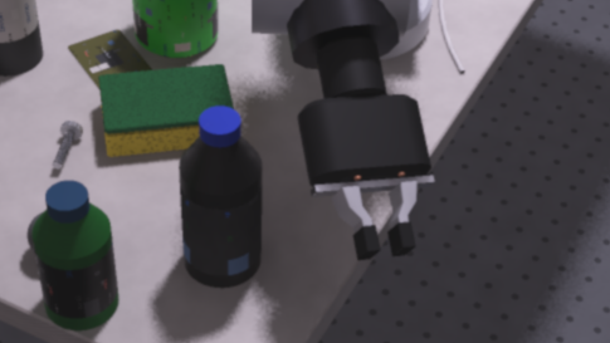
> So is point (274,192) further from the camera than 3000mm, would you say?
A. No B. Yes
A
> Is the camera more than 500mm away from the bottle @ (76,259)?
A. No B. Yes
B
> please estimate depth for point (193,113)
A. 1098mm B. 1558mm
A
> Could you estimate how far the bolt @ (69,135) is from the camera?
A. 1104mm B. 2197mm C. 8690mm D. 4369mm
A
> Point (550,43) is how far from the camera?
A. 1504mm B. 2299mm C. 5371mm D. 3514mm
B
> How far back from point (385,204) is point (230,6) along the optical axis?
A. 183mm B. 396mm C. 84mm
A
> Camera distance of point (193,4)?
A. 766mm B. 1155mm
B
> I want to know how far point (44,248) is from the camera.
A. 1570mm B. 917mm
B
